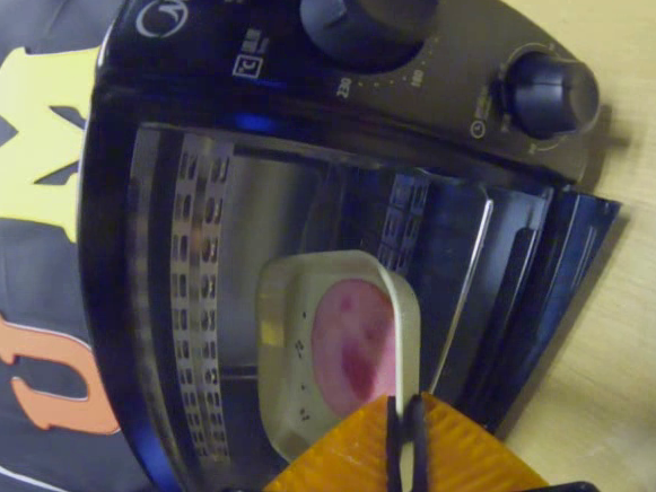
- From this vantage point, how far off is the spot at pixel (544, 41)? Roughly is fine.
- ~9 cm
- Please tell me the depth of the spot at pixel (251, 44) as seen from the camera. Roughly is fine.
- ~7 cm
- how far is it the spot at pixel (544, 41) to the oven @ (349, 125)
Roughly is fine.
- ~9 cm
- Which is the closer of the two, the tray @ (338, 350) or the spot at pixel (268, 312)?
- the tray @ (338, 350)
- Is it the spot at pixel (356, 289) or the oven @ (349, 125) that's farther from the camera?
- the spot at pixel (356, 289)
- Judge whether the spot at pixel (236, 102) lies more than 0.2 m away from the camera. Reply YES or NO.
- NO
